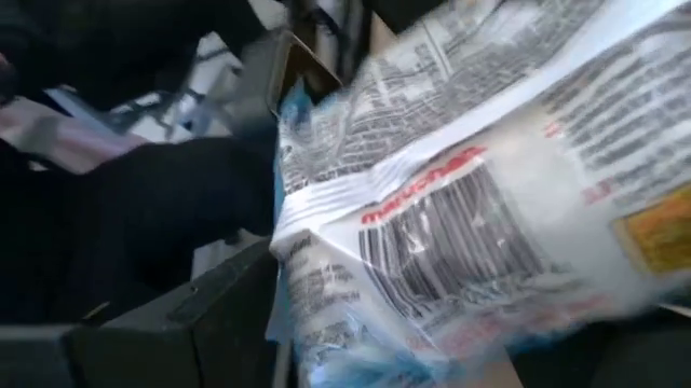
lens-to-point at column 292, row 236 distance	85 mm.
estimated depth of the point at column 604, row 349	63 mm.
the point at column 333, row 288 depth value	80 mm.
